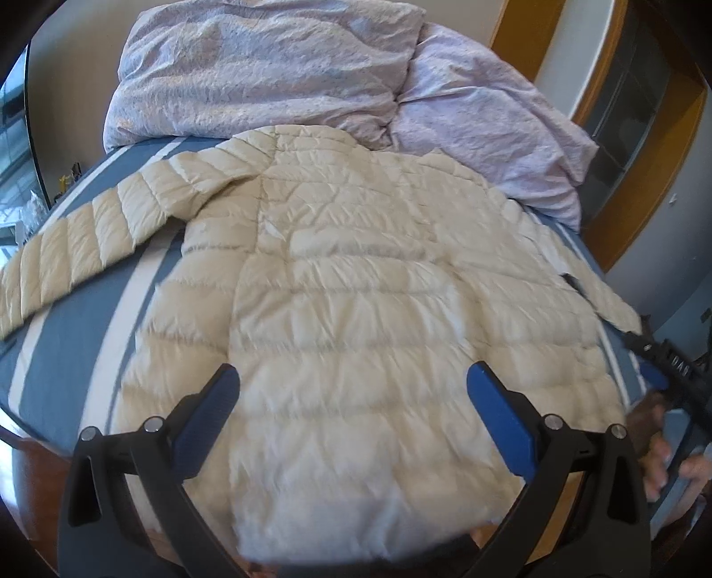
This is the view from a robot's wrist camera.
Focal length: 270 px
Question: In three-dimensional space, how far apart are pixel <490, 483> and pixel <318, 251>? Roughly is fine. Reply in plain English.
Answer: Around 231 mm.

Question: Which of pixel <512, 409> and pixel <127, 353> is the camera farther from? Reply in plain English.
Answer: The more distant is pixel <127, 353>.

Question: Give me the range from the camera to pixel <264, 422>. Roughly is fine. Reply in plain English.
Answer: 151 mm, roughly.

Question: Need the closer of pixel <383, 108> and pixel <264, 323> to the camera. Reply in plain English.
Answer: Looks like pixel <264, 323>.

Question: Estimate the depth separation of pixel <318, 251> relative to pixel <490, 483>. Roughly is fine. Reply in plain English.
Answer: 107 mm.

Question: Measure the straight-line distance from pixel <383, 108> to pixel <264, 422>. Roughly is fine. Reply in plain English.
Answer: ~547 mm

